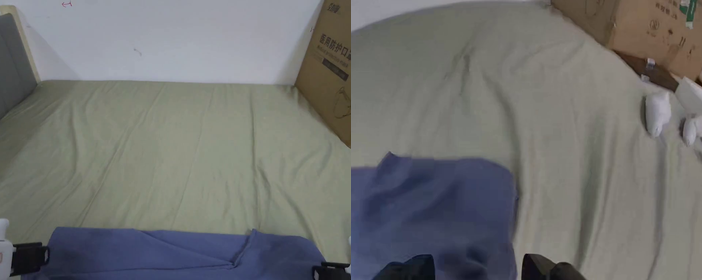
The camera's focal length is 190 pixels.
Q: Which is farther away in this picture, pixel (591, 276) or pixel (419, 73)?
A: Pixel (419, 73) is the farther one.
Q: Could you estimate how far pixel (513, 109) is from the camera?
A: Close to 28.2 cm.
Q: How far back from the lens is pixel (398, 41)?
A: Looks like 45.4 cm.
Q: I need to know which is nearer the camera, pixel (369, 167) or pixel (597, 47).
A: Going with pixel (369, 167).
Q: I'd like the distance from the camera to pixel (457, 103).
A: Around 27.6 cm.
